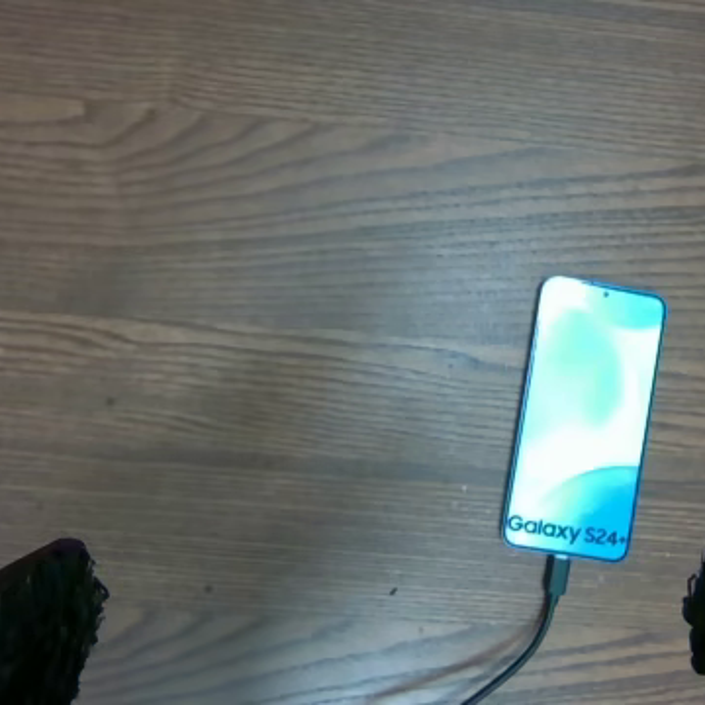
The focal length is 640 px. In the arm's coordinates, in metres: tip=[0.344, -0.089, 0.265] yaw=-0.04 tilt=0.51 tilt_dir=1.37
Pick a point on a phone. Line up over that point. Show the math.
Phone: pixel (582, 441)
Spot straight below the gripper: (362, 435)
Offset right in the picture: about 0.127 m
Offset up in the picture: about -0.002 m
Picture right, in the arm's axes = (cos(yaw), sin(yaw)) = (cos(-0.04), sin(-0.04)) = (0.999, -0.040)
Picture up, in the arm's axes = (-sin(yaw), cos(yaw)) = (0.040, 0.999)
Move = offset right * picture right + offset up * picture up = 0.127 * (0.999, -0.040) + (-0.002) * (0.040, 0.999) = (0.127, -0.007) m
New position = tip + move = (0.344, -0.089) + (0.127, -0.007) = (0.471, -0.096) m
Distance to move = sqrt(0.127^2 + (-0.007)^2) = 0.127 m
Lined up already (within 0.02 m)? 0.127 >= 0.02, so no
